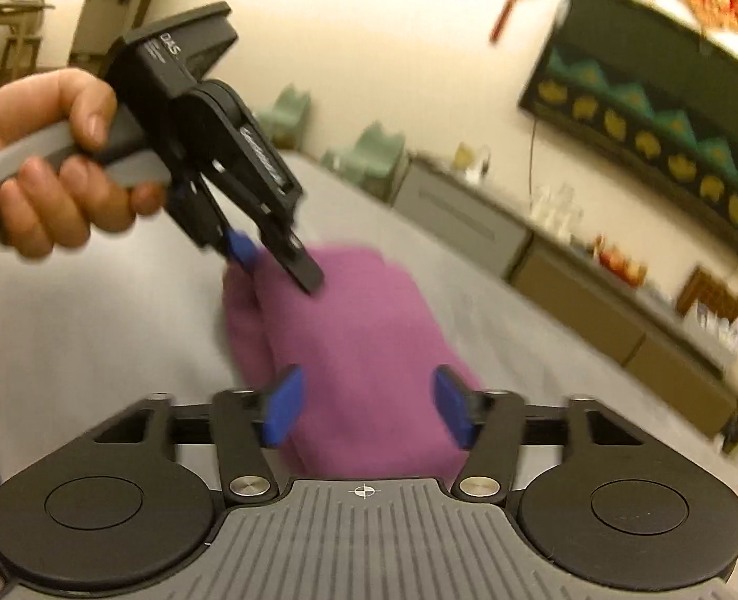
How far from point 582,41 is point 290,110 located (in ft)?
5.78

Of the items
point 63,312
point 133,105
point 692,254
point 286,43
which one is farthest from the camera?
point 286,43

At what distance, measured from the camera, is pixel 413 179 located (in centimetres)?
163.5

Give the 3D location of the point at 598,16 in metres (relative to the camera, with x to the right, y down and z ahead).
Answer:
(1.026, -1.252, 1.169)

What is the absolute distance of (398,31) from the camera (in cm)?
179.2

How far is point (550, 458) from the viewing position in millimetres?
276

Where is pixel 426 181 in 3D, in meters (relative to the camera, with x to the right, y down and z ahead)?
(0.244, -0.502, 1.606)

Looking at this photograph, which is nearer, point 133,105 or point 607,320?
point 133,105

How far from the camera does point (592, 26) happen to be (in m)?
1.20

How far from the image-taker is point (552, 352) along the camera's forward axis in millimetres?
496

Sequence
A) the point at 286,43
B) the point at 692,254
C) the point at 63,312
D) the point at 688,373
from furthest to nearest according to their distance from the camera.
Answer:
the point at 286,43
the point at 692,254
the point at 688,373
the point at 63,312

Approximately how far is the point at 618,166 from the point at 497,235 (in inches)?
25.94

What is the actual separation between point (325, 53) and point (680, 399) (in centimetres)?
259.1

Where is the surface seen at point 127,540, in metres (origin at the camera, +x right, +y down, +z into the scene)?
(-0.037, 0.038, 0.044)

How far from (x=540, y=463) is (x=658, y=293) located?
60.73 inches

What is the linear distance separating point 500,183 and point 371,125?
0.75m

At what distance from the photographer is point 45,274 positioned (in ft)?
0.83

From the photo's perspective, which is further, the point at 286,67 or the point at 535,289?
the point at 286,67

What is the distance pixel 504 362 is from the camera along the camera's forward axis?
42.4 cm

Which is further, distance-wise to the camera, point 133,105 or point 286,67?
point 286,67

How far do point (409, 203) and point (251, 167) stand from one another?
1.54 m

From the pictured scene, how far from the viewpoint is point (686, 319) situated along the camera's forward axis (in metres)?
1.15

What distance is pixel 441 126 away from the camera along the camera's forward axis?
1.83 m
